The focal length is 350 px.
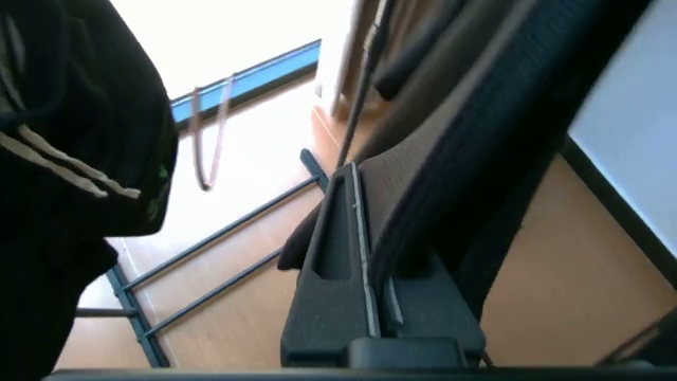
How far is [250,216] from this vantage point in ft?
3.867

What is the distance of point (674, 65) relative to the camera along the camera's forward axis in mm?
978

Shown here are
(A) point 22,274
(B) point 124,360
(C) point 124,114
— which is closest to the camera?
(A) point 22,274

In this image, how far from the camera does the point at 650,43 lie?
1.003m

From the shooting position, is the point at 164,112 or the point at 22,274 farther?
the point at 164,112

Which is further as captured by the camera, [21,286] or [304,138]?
[304,138]

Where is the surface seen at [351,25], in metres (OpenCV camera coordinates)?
(0.046, -0.442, 0.920)

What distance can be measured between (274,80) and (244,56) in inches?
6.33

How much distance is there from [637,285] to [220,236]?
1.487m

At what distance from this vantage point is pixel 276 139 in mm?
1297

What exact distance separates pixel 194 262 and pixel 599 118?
1486 mm

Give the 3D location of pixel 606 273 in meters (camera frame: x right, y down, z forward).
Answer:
(0.986, 0.300, 1.235)

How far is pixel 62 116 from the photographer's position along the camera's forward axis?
12.68 inches

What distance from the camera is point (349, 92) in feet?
4.143

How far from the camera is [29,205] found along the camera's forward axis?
0.996 ft

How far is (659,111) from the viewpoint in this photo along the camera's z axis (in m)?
1.055

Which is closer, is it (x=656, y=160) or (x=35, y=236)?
(x=35, y=236)

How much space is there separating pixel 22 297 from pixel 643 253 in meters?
1.740

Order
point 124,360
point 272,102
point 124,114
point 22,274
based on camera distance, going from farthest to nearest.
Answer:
point 272,102
point 124,360
point 124,114
point 22,274

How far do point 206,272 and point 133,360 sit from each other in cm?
31.2

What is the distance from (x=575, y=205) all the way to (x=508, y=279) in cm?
43.0

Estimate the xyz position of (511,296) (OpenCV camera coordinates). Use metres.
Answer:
(0.608, 0.364, 1.176)

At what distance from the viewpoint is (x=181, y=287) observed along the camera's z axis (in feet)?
3.566
